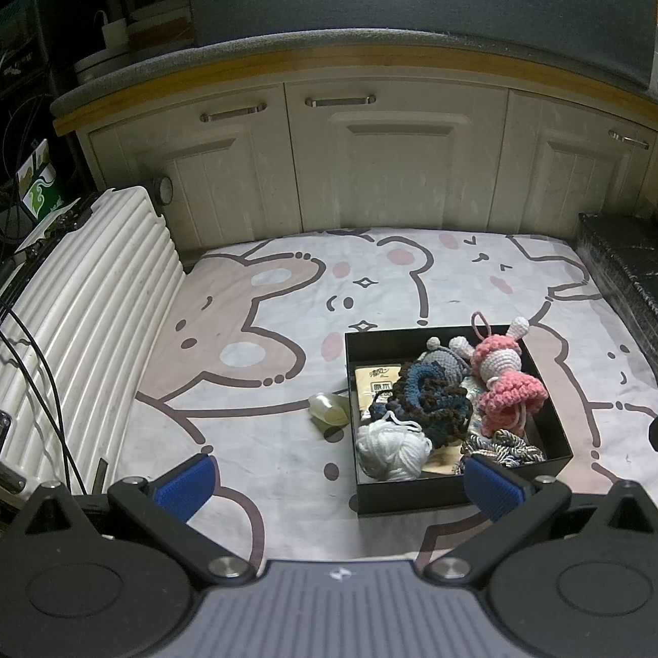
Operator: When adding a border on one side to centre the cream ribbed suitcase at (96, 302), which side gets the border, right or left?
A. left
B. right
Robot: A
Operator: In a Ken Burns effect going from the pink crochet doll to the white yarn ball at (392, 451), does the view drift right or left?
A. right
B. left
Robot: B
Operator: To centre the pink crochet doll in the shot, which way should the camera pan, right or left?
A. right
B. left
Robot: A
